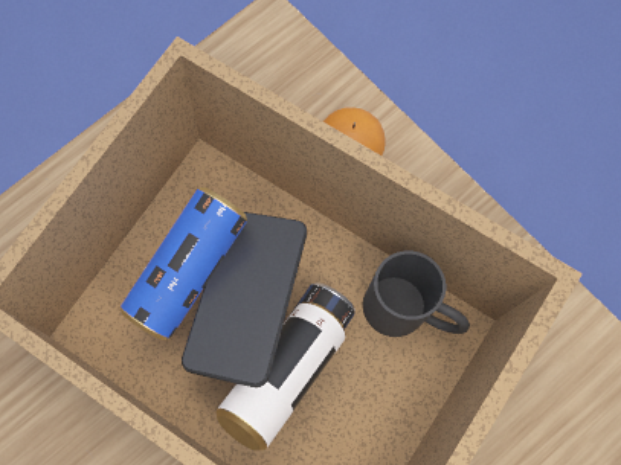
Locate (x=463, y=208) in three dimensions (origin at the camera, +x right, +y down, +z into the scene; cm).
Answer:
(12.4, -1.9, 60.2)

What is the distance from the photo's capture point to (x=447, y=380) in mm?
722

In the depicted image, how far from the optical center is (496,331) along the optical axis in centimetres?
69.6

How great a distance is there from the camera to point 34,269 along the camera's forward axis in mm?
601

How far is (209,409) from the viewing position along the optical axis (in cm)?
70.0

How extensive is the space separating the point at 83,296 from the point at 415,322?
0.344 m

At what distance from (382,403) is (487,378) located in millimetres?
147

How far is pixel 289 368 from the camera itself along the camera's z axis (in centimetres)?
59.9

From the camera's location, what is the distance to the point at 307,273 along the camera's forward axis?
751 millimetres

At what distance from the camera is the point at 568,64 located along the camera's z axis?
1.659 metres

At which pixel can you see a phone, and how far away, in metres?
[246,304], 0.614 metres

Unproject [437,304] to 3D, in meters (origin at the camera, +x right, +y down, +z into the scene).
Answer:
(0.114, 0.066, 0.655)

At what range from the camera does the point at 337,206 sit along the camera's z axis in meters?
0.728
